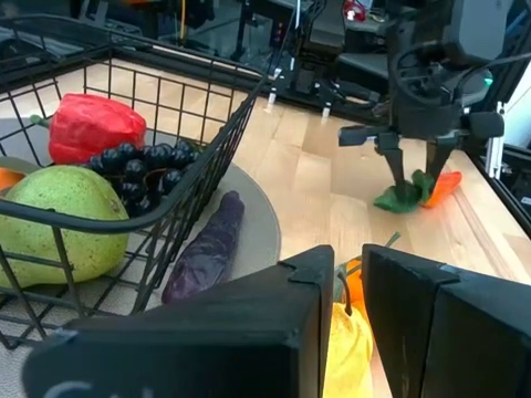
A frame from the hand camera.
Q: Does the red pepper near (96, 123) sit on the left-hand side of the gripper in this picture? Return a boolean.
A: True
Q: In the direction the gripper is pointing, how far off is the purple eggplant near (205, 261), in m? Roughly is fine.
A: 0.12 m.
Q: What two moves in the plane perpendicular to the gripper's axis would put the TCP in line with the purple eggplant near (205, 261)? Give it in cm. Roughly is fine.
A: Left 9 cm, then down 7 cm.
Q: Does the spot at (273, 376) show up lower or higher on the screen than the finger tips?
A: Lower.
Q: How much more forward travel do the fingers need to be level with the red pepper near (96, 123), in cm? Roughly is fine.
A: 22 cm.
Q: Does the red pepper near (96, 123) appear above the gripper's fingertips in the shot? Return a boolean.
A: True.
